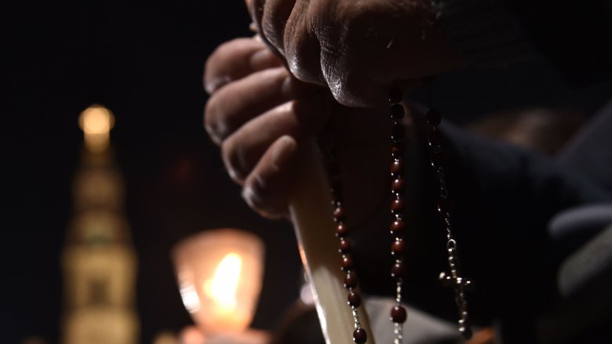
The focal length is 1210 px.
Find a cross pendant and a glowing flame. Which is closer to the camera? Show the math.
Cross pendant: at (459, 298), depth ≈ 56.3 cm
Glowing flame: at (225, 282), depth ≈ 145.4 cm
Depths: 56.3 < 145.4
Answer: cross pendant
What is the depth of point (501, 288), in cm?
76.8
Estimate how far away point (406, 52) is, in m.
0.480
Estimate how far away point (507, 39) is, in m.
0.482
